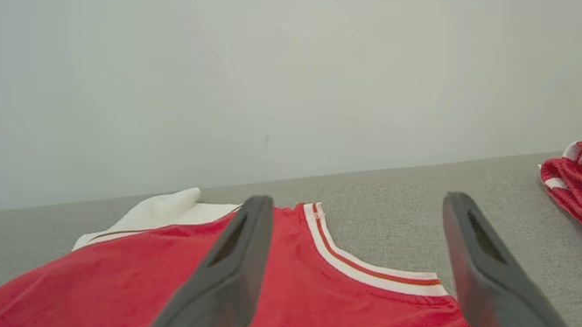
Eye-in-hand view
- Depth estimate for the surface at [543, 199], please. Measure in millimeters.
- 352 mm
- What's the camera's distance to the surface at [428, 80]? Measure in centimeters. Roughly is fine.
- 59 cm
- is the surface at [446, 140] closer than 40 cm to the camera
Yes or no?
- no
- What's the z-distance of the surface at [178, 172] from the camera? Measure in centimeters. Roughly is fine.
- 71 cm
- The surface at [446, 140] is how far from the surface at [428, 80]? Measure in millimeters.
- 94 mm
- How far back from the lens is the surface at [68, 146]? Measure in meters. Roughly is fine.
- 0.72 m
